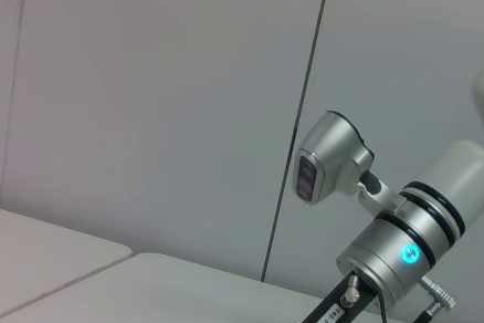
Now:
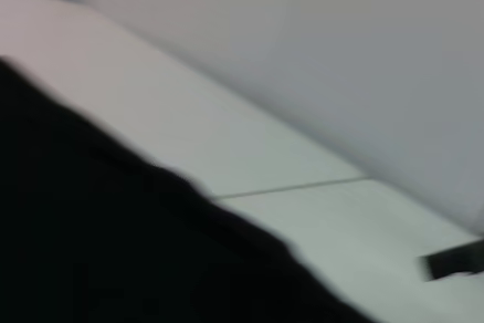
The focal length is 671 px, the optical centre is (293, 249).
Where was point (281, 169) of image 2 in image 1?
[23, 278]
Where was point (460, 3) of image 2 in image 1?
[172, 54]
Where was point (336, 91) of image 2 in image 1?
[72, 170]
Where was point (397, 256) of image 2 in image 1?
out of view
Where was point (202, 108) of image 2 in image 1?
out of view
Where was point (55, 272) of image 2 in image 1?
out of view
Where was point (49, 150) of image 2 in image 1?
out of view
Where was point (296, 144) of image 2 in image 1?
[41, 240]
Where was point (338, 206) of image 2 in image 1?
[101, 300]
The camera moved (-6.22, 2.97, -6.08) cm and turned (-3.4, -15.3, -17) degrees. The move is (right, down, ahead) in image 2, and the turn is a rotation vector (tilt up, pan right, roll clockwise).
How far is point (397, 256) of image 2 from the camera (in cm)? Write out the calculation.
In image 1: out of view, so can't triangulate
Estimated depth ~ 72.0 cm
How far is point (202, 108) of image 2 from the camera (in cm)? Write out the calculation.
In image 1: out of view, so can't triangulate
Estimated depth ~ 90.2 cm
